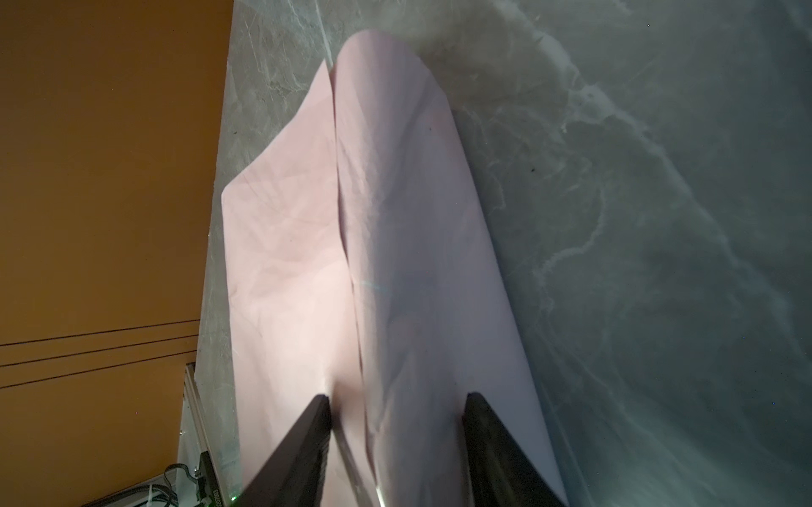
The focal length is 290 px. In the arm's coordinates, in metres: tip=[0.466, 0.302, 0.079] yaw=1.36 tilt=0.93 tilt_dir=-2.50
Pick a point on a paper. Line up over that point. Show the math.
Paper: pixel (370, 309)
Going straight down, the gripper lands at: (394, 407)
Offset right in the image ≈ 0.004 m
Offset up in the image ≈ 0.032 m
Image right, in the arm's axes = (cos(yaw), sin(yaw)) = (cos(1.36), sin(1.36)) = (0.209, 0.978)
Image up, in the arm's axes = (-sin(yaw), cos(yaw)) = (-0.978, 0.209)
Move = offset right × image right + offset up × image up = 0.004 × (0.209, 0.978) + 0.032 × (-0.978, 0.209) = (-0.030, 0.011) m
Goal = tip + move = (0.466, 0.302) + (-0.030, 0.011) = (0.436, 0.313) m
Length of the move = √((-0.030)² + 0.011²) = 0.032 m
Lined up to begin with (within 0.02 m)? 0.032 ≥ 0.02, so no
